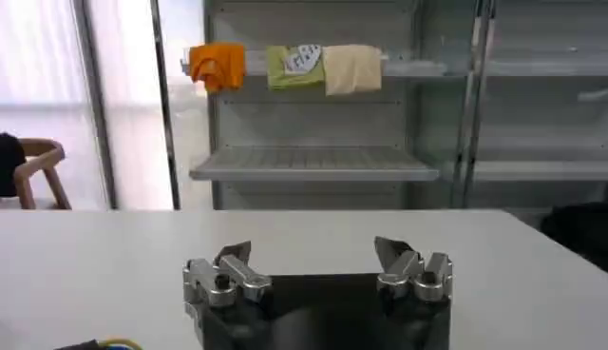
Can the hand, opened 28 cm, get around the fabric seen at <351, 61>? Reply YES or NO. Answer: YES
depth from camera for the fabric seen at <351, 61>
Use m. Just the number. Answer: 1.036
